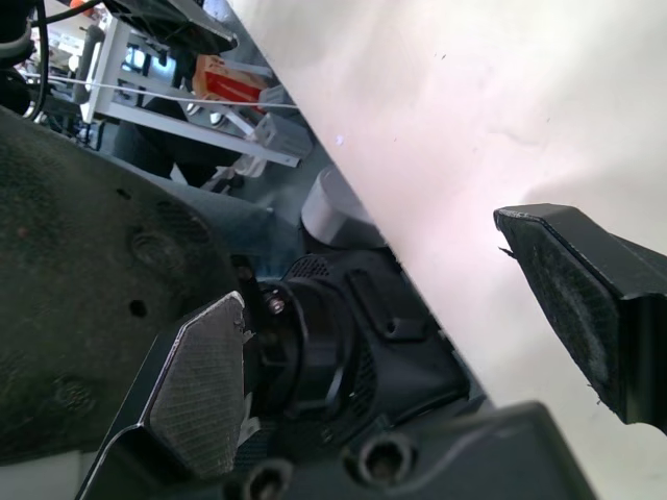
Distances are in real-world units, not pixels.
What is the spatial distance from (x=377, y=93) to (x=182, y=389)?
0.158 m

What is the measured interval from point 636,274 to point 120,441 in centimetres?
8.4

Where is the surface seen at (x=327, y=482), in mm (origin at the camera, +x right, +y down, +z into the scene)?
(-1, 31, 53)

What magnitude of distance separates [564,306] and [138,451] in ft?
0.263

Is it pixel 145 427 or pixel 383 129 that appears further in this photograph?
pixel 383 129

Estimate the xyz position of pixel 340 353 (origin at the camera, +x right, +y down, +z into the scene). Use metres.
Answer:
(0.004, 0.059, 0.226)

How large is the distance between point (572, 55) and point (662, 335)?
0.109 meters

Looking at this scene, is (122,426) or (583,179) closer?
(122,426)

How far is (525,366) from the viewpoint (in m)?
0.111

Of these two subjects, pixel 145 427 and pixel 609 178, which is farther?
pixel 609 178

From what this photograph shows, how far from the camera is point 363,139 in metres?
0.186

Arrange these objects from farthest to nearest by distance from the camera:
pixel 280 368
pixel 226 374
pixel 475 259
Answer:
pixel 280 368, pixel 475 259, pixel 226 374

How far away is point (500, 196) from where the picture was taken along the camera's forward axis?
0.438ft

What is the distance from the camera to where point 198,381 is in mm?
81

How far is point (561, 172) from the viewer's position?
0.123 m

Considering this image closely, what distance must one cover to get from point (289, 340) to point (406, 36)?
0.159 m

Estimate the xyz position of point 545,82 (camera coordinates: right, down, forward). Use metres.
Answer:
(0.071, -0.055, 0.135)

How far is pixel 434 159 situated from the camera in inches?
6.16

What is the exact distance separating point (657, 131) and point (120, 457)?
0.146 m

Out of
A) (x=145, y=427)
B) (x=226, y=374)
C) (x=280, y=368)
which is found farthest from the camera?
(x=280, y=368)

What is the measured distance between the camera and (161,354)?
7.8cm

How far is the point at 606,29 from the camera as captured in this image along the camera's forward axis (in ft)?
0.419

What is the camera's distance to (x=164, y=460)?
0.067 m
